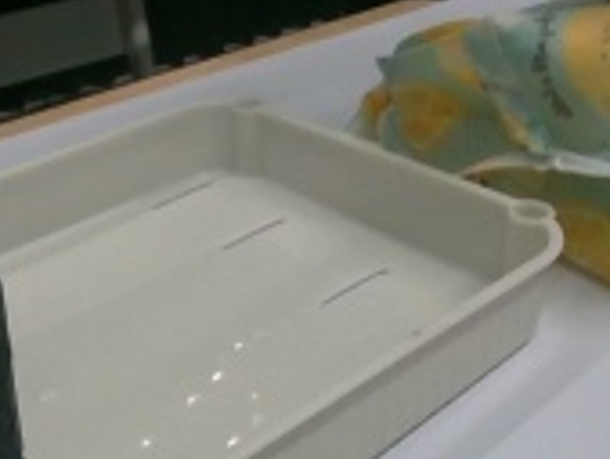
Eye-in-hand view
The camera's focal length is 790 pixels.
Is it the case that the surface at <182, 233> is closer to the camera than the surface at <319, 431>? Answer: no
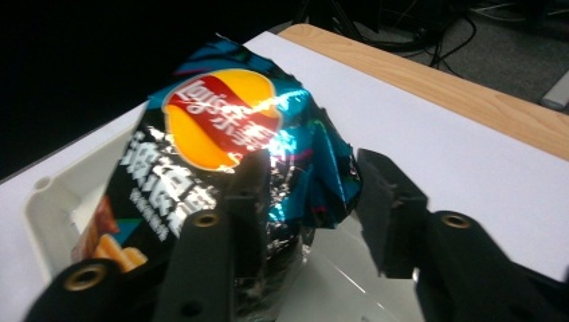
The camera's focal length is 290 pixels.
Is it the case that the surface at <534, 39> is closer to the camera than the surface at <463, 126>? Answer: no
